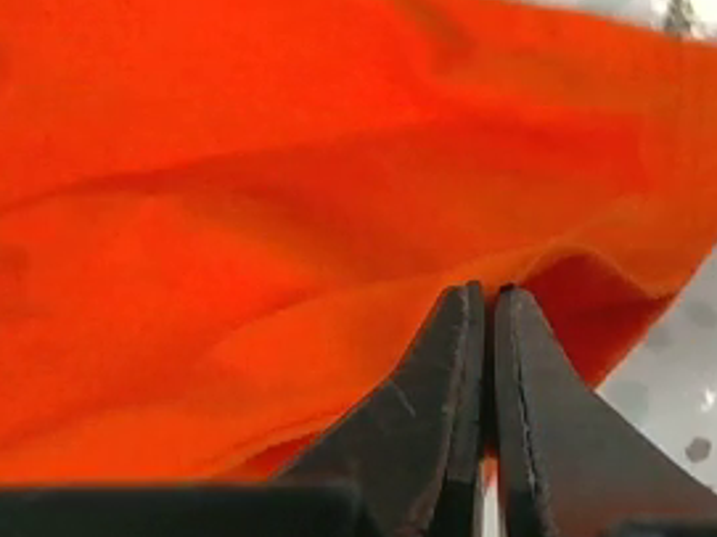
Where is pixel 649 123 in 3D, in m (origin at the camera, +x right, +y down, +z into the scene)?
(0.083, -0.041, 0.288)

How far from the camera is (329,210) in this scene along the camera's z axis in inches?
13.32

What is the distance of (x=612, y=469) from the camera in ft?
0.268

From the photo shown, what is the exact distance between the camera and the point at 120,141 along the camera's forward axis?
1.218 ft

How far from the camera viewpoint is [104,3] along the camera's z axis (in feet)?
1.219

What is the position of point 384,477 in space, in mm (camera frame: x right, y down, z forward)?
(2, 16, 82)

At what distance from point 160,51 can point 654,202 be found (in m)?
0.176

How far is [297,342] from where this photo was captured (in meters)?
0.332

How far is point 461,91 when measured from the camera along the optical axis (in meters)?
0.307

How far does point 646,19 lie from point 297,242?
0.424ft

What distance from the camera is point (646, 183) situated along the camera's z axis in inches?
11.63

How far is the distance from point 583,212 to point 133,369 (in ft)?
0.532

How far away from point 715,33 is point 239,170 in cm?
16.0

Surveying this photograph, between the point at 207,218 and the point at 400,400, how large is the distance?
0.255 metres

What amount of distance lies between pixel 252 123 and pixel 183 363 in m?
0.083

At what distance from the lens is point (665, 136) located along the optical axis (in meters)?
0.288

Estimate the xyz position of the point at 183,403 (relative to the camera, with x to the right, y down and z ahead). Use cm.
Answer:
(-5.5, 4.3, 35.1)

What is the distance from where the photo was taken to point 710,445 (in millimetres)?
307
